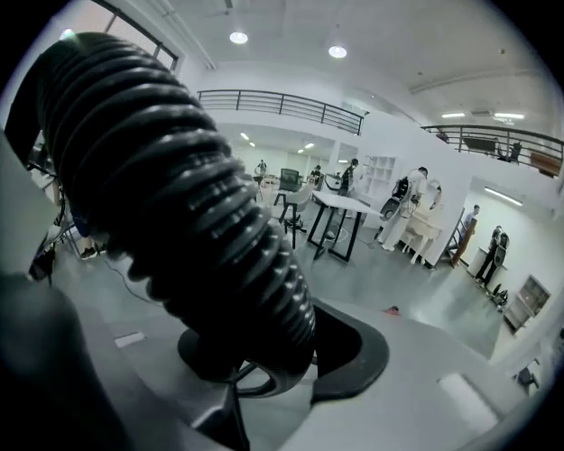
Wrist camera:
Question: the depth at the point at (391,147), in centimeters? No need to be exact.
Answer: 291 cm

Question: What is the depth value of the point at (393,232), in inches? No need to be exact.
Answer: 87 in

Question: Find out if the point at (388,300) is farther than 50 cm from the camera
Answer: Yes

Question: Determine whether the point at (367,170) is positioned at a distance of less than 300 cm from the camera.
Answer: No

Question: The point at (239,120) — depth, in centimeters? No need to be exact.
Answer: 422 cm

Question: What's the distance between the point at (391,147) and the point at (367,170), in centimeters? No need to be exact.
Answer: 102 cm

